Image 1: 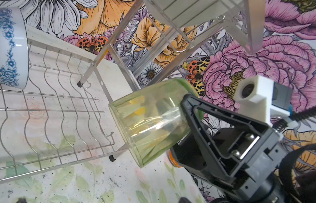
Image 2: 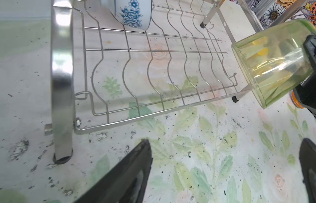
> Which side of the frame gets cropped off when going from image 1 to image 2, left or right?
Right
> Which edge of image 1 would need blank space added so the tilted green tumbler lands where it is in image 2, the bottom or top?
Bottom
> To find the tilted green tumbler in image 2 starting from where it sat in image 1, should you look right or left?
Right
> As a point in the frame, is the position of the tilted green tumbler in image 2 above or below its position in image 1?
Above
